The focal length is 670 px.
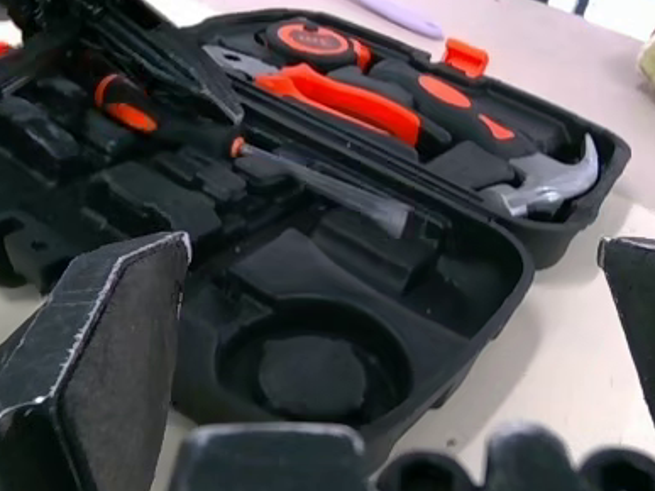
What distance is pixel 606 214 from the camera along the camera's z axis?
0.329 meters

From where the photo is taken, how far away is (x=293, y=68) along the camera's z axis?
370 mm

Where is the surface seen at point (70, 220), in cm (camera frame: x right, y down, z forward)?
(-9.5, -0.9, 25.1)

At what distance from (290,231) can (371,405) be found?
7.9 centimetres

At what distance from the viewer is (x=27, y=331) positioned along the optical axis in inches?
2.67

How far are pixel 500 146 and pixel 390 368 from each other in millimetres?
165

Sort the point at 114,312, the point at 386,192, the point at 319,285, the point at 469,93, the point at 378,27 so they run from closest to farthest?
the point at 114,312
the point at 319,285
the point at 386,192
the point at 469,93
the point at 378,27

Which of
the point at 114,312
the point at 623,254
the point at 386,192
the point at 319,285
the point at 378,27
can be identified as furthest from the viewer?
the point at 378,27

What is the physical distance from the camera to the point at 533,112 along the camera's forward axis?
1.228 ft

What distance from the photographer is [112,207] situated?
0.254 meters

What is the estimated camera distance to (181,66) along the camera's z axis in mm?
280

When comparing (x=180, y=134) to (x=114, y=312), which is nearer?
(x=114, y=312)

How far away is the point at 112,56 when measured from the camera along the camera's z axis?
0.288 m

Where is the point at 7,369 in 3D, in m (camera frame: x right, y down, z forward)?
(-0.030, 0.012, 0.063)

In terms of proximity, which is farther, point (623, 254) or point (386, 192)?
point (386, 192)

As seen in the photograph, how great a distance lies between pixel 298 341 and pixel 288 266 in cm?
3.1

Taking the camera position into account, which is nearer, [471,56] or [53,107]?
[53,107]

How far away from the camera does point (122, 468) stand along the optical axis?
7.1cm

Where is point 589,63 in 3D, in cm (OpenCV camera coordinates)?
(20.9, -14.5, 52.4)

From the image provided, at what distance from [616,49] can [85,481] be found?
1.973 feet

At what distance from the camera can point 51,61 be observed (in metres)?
0.287

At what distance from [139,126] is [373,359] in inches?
5.84

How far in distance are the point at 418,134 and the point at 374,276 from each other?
0.403 ft
